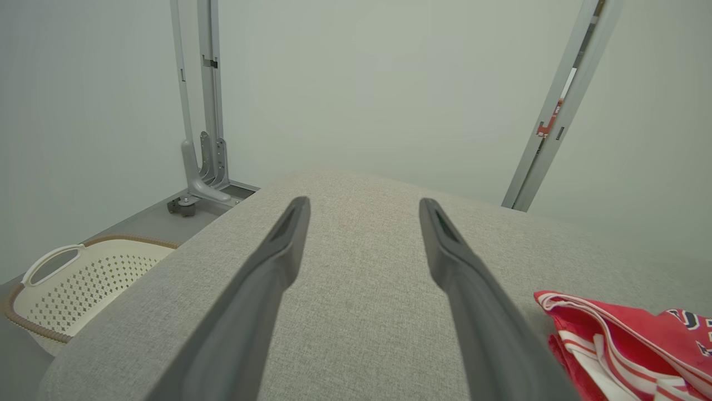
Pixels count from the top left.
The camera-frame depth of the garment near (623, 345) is 207 mm.
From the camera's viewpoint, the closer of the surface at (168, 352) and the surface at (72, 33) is the surface at (168, 352).
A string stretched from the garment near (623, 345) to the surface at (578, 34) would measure 690 mm.
